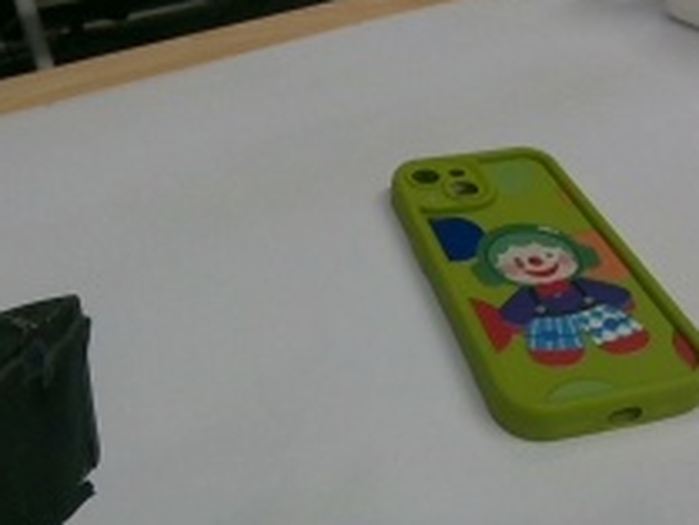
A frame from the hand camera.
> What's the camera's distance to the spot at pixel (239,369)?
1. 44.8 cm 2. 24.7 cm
2
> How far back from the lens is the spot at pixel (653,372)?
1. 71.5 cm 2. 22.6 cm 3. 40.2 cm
2
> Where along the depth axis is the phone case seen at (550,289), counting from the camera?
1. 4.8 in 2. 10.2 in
2
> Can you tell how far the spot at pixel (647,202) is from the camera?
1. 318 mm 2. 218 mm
1
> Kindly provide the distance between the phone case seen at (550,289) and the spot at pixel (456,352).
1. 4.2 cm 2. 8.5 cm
1
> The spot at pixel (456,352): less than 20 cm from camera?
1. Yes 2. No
2
